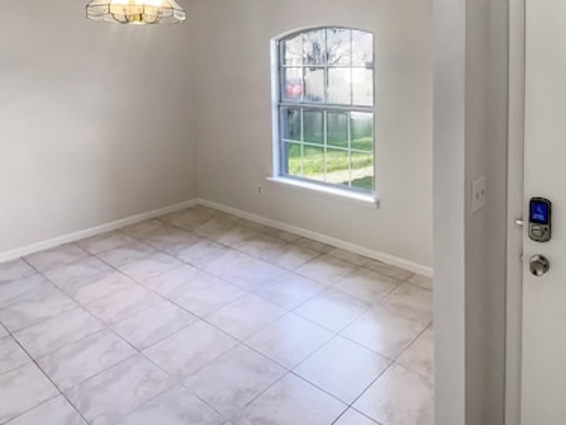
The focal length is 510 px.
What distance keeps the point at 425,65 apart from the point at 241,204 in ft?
8.91

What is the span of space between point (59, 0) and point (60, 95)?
2.69 feet

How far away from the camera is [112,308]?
3.75m

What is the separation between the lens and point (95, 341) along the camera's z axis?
10.8ft

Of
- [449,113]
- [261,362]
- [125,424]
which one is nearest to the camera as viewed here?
[449,113]

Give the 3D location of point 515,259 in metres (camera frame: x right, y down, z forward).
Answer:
(0.86, 0.18, 1.78)

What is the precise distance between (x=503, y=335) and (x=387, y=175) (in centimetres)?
244

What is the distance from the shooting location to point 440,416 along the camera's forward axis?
1868mm

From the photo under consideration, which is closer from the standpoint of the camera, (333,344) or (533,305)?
(533,305)

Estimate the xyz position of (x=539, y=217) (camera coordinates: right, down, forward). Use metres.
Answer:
(0.90, 0.02, 1.68)

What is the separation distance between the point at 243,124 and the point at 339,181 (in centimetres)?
135

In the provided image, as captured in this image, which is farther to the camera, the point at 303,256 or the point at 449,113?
the point at 303,256

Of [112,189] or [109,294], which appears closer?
[109,294]

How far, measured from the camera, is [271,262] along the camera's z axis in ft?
14.6

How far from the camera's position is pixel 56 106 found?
16.4ft

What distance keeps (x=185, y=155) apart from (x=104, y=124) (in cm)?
100

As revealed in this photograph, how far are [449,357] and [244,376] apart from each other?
4.38 ft

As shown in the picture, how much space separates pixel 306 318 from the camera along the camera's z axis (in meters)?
3.41

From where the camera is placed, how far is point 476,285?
5.82ft

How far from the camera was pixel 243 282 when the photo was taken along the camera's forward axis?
13.3 feet

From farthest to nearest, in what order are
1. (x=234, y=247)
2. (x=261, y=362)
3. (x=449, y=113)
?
1. (x=234, y=247)
2. (x=261, y=362)
3. (x=449, y=113)

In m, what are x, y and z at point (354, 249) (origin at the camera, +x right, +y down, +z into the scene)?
(0.66, 0.34, 4.57)

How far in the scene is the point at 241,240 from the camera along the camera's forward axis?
506 centimetres
